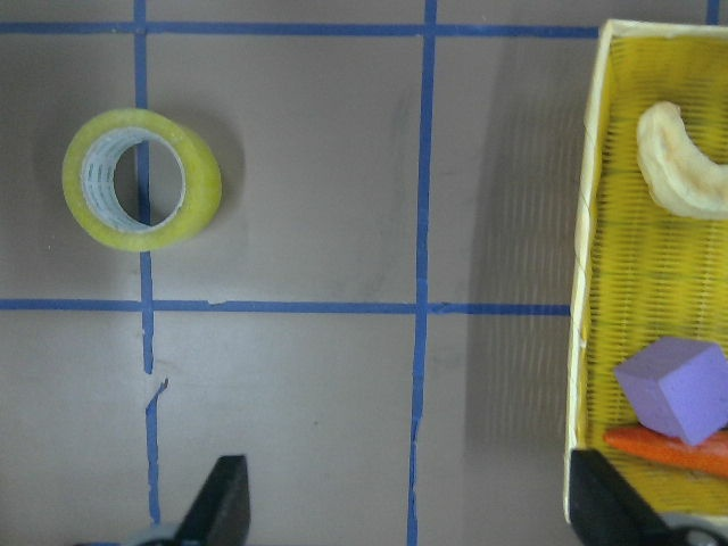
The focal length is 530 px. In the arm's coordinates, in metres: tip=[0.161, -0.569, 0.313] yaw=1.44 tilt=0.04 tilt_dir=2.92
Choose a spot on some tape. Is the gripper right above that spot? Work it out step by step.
Tape: at (109, 133)
Going straight down, the gripper lands at: (382, 316)
Offset right in the image ~ -0.207 m
Offset up in the image ~ 0.155 m
Image right, in the arm's axes = (cos(yaw), sin(yaw)) = (cos(1.44), sin(1.44)) = (0.130, 0.991)
Image up, in the arm's axes = (-sin(yaw), cos(yaw)) = (-0.991, 0.130)
Move = offset right * image right + offset up * image up = -0.207 * (0.130, 0.991) + 0.155 * (-0.991, 0.130) = (-0.181, -0.185) m
New position = tip + move = (0.161, -0.569) + (-0.181, -0.185) = (-0.020, -0.754) m
Distance to move = sqrt((-0.181)**2 + (-0.185)**2) = 0.259 m
Lined up (within 0.02 m)? 0.259 >= 0.02, so no
